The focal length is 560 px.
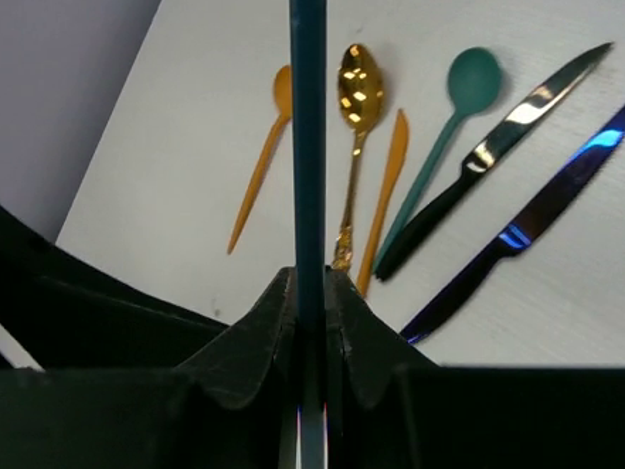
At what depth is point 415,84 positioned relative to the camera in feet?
1.36

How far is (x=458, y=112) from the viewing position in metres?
0.38

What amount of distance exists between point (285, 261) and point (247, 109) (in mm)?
152

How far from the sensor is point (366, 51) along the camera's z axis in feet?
1.36

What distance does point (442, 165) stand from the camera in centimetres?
39.4

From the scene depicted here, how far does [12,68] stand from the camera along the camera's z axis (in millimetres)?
596

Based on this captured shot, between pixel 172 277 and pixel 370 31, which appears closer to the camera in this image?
pixel 370 31

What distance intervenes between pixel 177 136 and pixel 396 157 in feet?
0.84

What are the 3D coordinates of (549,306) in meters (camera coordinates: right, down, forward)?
(0.144, 0.044, 0.342)

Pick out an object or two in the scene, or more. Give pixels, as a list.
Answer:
- teal utensil [306,77]

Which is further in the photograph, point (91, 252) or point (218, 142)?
point (91, 252)

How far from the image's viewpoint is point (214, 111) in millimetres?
542

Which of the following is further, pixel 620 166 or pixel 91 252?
pixel 91 252

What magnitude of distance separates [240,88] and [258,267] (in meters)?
0.17

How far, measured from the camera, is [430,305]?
38.5cm

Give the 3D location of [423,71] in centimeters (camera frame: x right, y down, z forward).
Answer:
(8.3, -12.2, 41.3)

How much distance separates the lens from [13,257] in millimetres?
174

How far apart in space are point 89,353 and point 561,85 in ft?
1.03
